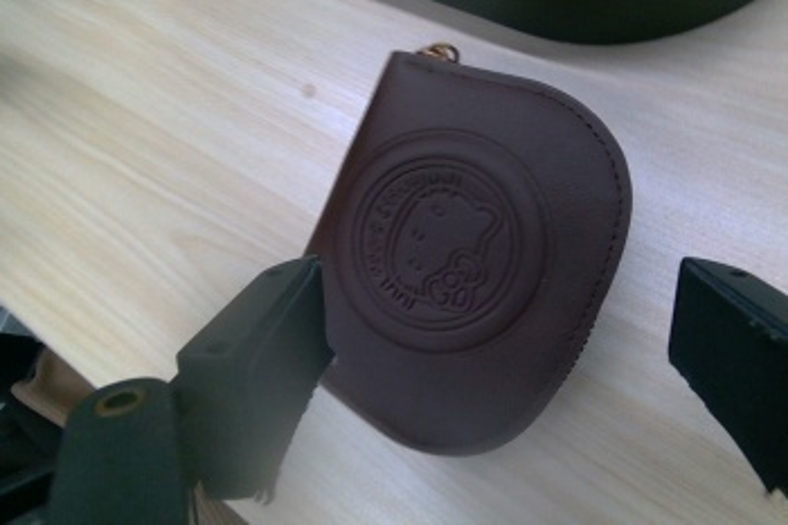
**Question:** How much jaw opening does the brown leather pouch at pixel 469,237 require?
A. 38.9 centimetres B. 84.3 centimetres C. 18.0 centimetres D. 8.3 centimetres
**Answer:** D.

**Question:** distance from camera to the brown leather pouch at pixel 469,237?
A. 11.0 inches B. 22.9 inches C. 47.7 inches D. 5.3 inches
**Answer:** D.

